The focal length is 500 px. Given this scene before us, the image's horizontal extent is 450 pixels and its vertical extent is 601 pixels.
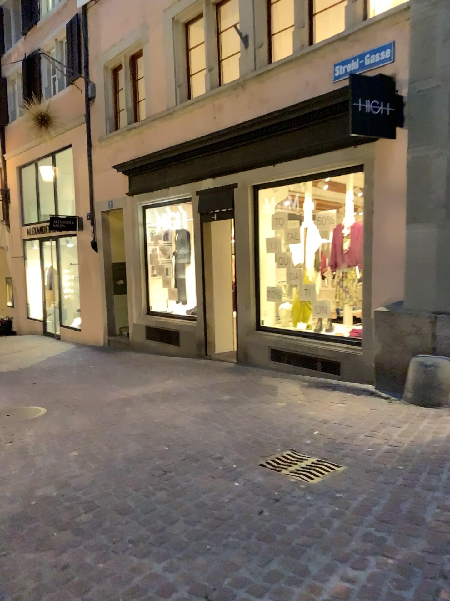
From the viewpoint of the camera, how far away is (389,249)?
4.92 meters

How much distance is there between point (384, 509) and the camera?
267 centimetres

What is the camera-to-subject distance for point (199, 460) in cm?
360

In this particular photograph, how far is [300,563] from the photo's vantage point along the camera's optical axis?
7.27 ft

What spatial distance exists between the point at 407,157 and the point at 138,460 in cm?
363

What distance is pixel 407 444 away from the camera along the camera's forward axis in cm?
364

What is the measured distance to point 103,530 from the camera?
260cm

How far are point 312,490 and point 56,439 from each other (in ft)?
7.84

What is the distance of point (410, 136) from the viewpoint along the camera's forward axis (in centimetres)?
471

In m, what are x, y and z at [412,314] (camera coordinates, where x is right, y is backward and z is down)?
(1.80, -4.75, 0.20)

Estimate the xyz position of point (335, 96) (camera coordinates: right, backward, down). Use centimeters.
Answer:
(110, -495, -196)

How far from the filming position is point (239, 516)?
8.79 ft

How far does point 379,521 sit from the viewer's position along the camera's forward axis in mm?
2547

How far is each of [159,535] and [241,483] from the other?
0.73 metres

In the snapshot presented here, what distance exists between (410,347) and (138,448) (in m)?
2.66

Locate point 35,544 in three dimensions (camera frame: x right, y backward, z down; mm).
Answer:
(-948, -2498, 1256)

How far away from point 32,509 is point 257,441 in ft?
5.64
